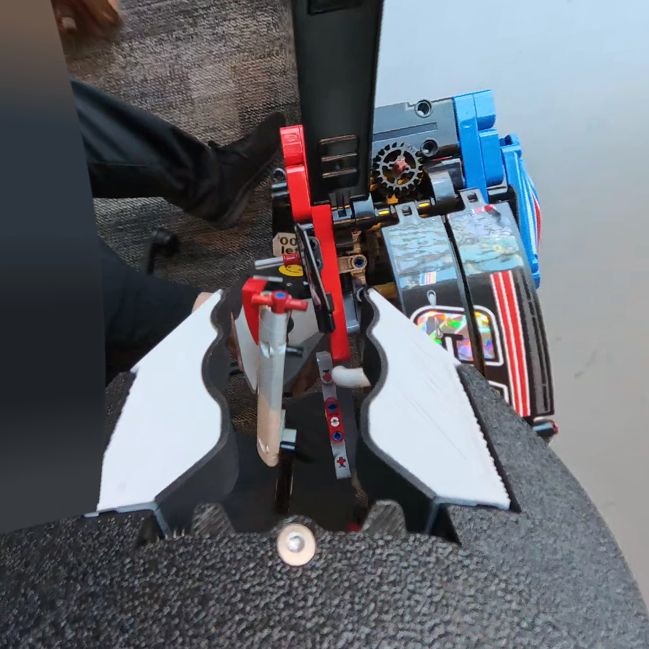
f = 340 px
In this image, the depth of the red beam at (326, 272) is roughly 15 cm.
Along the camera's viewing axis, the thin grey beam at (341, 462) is 18 cm out.
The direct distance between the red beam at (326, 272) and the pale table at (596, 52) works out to 20 cm.
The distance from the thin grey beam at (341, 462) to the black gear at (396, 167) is 14 cm.
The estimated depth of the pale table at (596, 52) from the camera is 20 cm.
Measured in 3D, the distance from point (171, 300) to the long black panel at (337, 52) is 30 cm.
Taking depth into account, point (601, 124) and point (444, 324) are 17 cm apart.
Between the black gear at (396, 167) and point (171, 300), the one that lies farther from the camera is point (171, 300).
